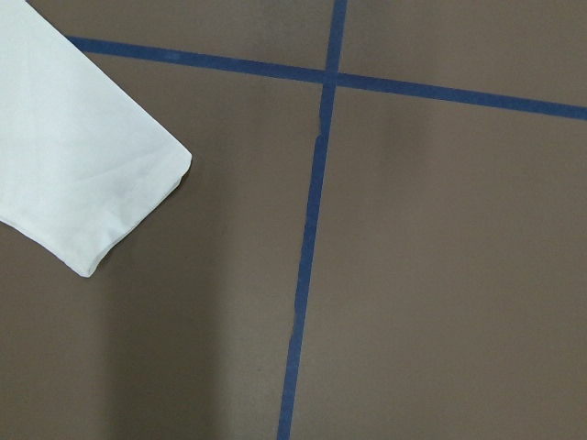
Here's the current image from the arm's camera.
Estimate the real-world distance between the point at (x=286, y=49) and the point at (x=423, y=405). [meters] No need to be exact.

about 0.30 m

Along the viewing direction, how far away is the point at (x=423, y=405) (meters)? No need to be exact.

about 0.35 m

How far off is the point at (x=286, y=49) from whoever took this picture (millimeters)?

about 322 mm

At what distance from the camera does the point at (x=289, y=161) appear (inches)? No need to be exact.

about 13 in

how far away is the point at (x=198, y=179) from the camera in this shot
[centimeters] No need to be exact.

about 33 cm

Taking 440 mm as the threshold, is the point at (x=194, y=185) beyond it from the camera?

no

